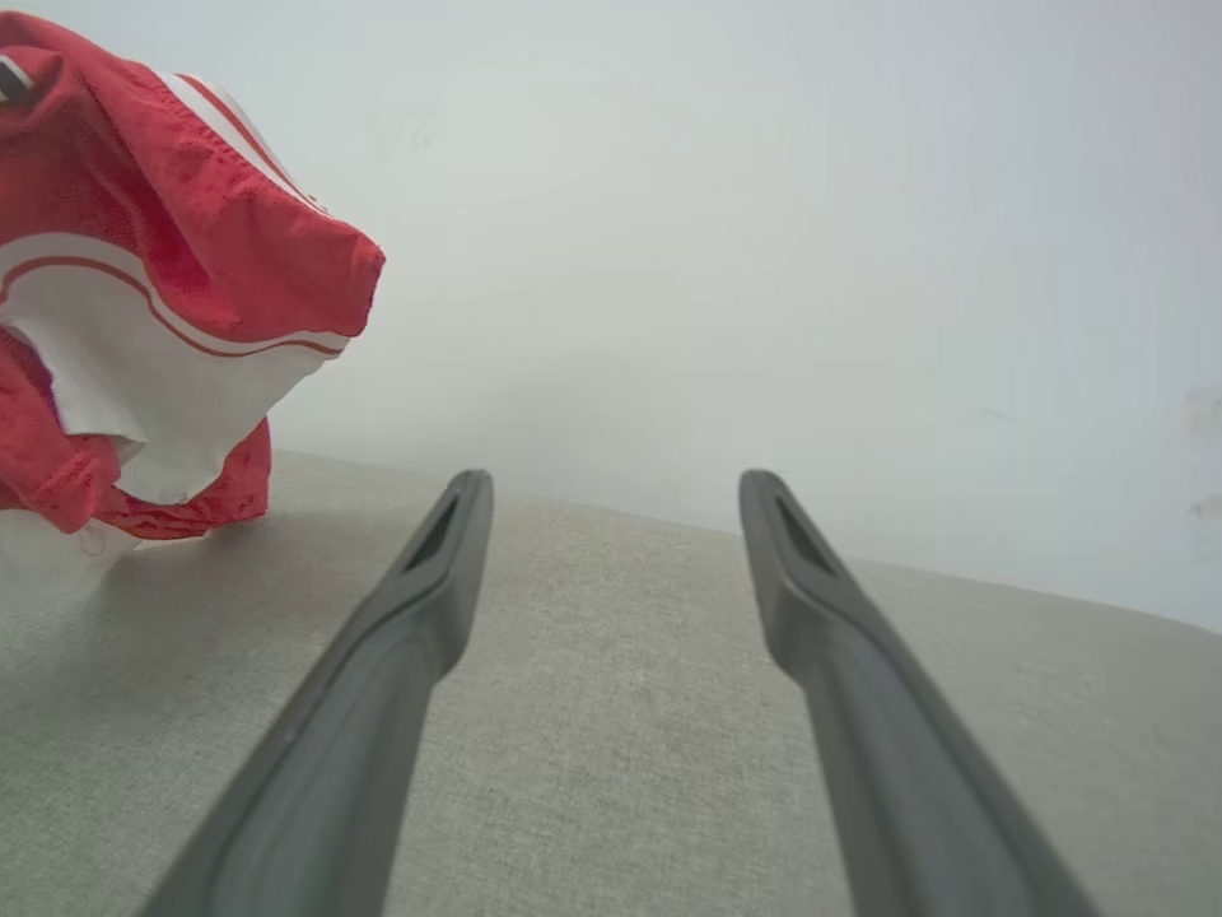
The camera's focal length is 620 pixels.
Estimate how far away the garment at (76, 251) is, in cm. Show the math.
Real size ≈ 14.0 cm
Opposite edges: (36, 512), (107, 53)
Size in the image = √((107 − 36)² + (512 − 53)²) = 464 px
Depth = focal length × real size / size in the image = 620 × 14.0 / 464 = 18.7 cm
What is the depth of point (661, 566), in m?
0.395
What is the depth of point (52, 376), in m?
0.192
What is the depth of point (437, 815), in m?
0.224
